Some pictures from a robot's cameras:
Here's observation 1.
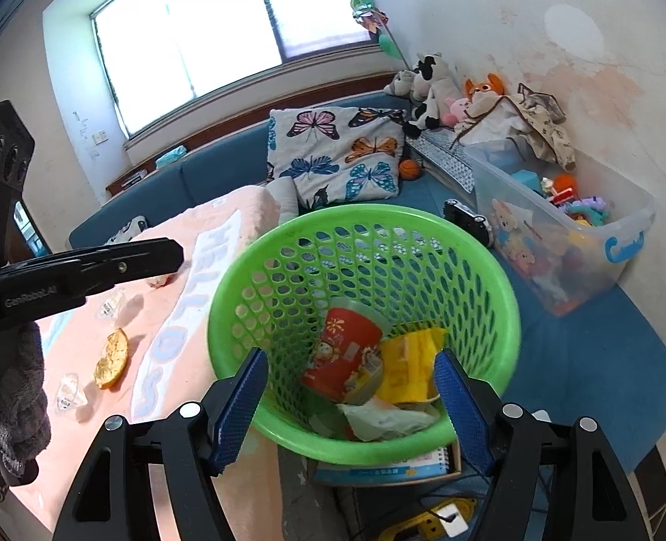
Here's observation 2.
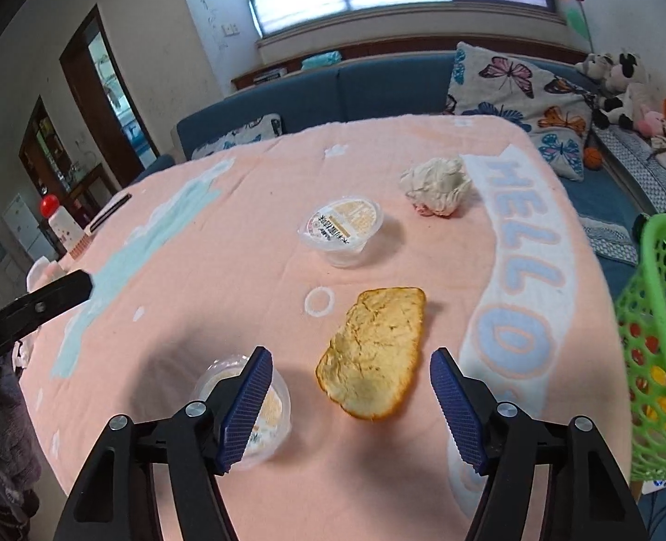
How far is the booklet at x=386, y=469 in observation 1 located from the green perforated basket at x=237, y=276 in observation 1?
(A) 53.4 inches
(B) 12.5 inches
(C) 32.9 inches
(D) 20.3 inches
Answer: B
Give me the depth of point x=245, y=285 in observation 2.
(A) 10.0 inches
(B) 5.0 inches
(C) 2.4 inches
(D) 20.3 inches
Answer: A
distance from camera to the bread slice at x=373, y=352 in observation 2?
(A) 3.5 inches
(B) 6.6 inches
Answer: B
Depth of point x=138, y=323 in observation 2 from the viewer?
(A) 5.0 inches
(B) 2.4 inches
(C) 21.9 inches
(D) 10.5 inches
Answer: D
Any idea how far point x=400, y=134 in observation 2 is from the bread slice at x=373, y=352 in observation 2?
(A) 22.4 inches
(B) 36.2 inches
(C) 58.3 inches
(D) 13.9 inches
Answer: D
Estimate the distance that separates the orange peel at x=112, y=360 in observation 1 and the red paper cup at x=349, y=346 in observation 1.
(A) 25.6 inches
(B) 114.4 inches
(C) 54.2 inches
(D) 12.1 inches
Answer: D
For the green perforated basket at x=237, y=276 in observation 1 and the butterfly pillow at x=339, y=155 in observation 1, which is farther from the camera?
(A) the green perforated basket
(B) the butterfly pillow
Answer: B
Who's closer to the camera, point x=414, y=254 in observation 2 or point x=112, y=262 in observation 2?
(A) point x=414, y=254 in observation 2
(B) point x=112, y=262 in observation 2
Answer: A
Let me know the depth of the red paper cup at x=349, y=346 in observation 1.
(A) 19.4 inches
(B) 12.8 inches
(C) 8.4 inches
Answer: B
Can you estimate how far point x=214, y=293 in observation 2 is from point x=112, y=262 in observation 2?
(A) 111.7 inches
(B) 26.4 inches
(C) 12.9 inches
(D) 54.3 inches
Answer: C
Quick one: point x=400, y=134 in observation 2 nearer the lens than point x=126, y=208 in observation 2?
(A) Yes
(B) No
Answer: A
